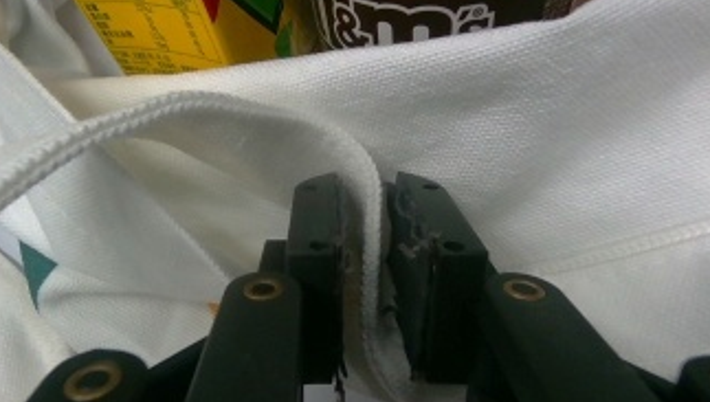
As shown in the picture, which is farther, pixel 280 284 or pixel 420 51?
pixel 420 51

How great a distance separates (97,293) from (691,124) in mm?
141

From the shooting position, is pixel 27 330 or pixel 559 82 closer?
pixel 559 82

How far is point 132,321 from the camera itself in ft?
0.341

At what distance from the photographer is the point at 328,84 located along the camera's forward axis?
0.095 metres

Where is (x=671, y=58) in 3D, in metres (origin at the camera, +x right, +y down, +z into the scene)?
(0.066, -0.030, 0.104)

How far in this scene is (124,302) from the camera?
106 mm

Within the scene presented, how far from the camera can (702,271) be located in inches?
4.46

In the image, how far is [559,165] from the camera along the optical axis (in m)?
0.115

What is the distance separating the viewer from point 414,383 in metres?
0.088

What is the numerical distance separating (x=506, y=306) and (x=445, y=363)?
1.7 centimetres

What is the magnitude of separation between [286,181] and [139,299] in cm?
4.5

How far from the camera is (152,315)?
105mm

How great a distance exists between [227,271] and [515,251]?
61 millimetres

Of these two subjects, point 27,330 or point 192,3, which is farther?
point 27,330

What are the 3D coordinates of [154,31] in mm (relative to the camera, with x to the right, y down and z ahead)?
(-48, -41, 110)

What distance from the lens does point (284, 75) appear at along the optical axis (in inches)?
3.45
